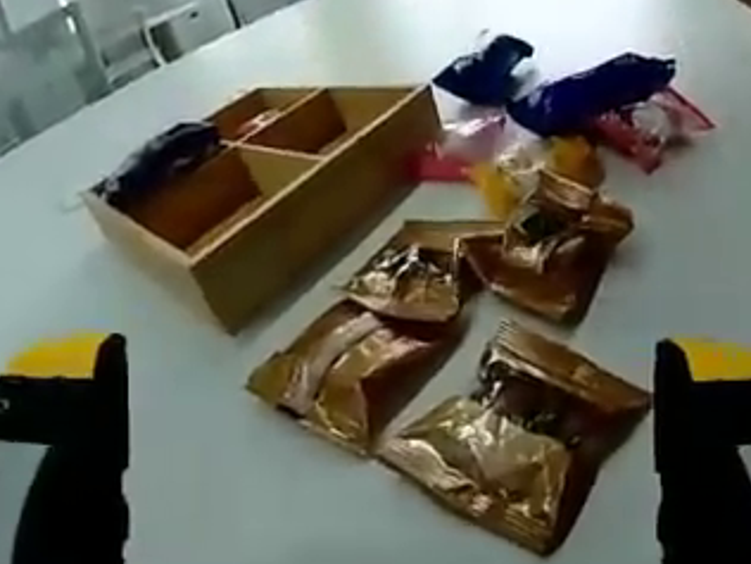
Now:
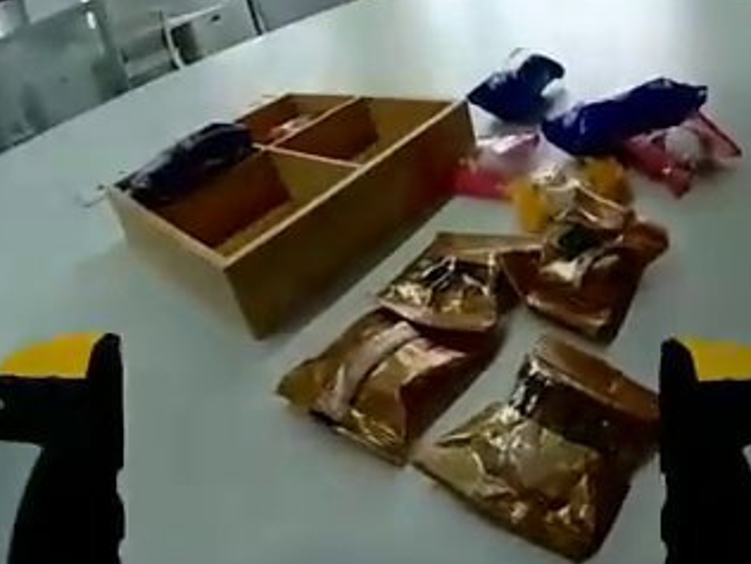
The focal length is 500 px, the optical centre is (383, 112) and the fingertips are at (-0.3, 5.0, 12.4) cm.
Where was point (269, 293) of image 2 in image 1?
[240, 289]
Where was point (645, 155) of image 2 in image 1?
[614, 133]
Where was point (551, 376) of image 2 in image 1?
[514, 365]
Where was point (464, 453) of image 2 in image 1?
[421, 445]
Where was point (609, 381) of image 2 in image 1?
[573, 369]
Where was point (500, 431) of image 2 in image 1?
[460, 423]
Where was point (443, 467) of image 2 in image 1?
[405, 460]
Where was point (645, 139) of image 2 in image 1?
[614, 116]
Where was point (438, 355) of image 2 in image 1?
[401, 346]
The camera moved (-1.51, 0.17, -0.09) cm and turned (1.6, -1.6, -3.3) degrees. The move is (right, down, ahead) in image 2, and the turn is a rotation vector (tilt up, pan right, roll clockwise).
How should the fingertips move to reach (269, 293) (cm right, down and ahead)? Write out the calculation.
Match in image 1: (240, 289)
Lens distortion: too large to triangulate
Depth by eye ≈ 22.9 cm
Right of the camera ≈ -5.6 cm
Down from the camera ≈ 8.9 cm
Offset = (right, down, depth) - fingertips = (-5.6, 8.9, 22.9) - (-0.3, 5.0, 12.4) = (-5.3, 3.9, 10.5) cm
Between the fingers? no
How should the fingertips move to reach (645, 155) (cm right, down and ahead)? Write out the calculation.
Match in image 1: (614, 133)
Lens distortion: too large to triangulate
Depth by eye ≈ 27.0 cm
Right of the camera ≈ 15.7 cm
Down from the camera ≈ 2.6 cm
Offset = (right, down, depth) - fingertips = (15.7, 2.6, 27.0) - (-0.3, 5.0, 12.4) = (16.0, -2.4, 14.6) cm
Between the fingers? no
